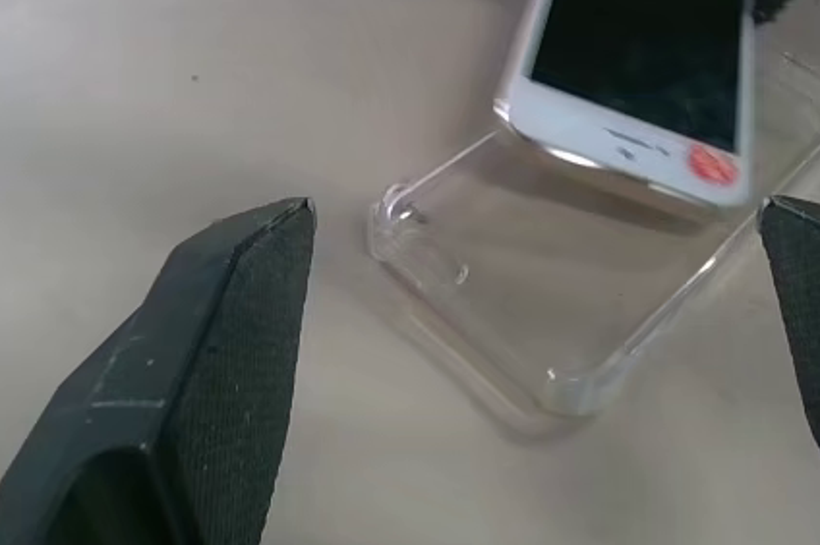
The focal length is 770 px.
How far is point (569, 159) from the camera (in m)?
0.153
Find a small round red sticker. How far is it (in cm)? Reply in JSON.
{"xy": [712, 167], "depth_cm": 15.6}
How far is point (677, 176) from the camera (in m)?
0.153
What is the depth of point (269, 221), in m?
0.087
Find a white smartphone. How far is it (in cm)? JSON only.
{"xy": [631, 60], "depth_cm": 17.2}
